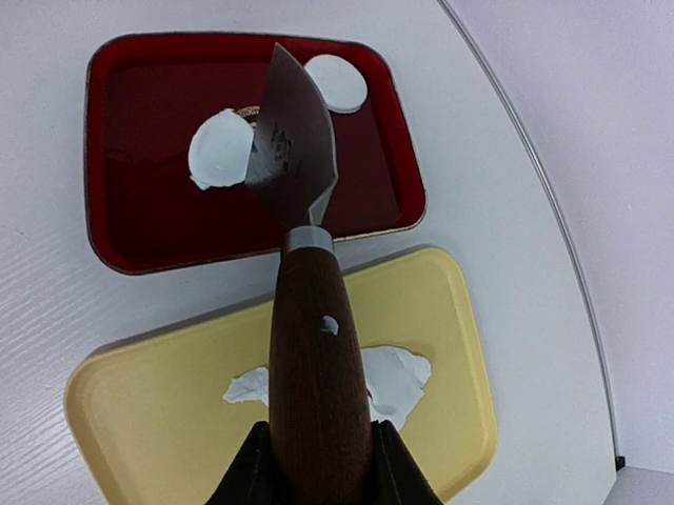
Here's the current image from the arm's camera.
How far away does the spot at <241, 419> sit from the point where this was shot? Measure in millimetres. 211 mm
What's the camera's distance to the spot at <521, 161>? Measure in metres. 0.383 m
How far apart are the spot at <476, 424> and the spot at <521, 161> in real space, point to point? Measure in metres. 0.299 m
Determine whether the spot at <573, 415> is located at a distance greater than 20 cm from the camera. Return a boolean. True
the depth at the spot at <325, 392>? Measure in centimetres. 8.0 cm
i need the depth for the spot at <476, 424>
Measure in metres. 0.293 m
